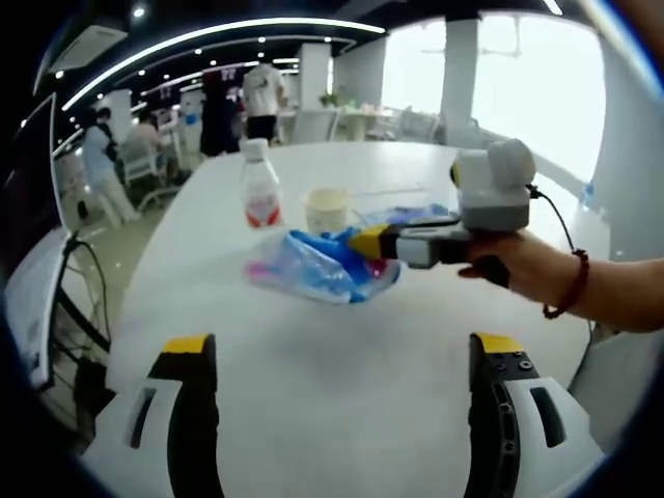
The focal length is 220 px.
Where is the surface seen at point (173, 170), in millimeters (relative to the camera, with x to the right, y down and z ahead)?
(-2251, -980, 2225)

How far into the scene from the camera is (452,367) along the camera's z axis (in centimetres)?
19.3

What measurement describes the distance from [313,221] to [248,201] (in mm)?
96

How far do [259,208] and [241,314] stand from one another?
0.137 metres

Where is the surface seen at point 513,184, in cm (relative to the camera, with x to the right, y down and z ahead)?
(13.0, -4.4, 12.4)

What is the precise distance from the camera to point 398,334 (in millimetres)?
232

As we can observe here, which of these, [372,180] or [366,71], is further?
[366,71]

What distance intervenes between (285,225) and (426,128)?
249.0 cm

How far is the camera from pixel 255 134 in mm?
2178

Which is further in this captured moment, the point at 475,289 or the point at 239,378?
the point at 475,289

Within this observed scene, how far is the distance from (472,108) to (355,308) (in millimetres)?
3049

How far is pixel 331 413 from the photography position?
0.524 ft

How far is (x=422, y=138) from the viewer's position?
2.256m

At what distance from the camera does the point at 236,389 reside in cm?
16.7

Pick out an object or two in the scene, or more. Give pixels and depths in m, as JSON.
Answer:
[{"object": "bottle", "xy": [260, 186], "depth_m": 0.253}, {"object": "white table", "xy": [342, 384], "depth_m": 0.185}]

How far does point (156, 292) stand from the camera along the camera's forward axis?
249 mm

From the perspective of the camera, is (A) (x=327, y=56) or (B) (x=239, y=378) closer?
(B) (x=239, y=378)

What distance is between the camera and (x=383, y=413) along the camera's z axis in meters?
0.159
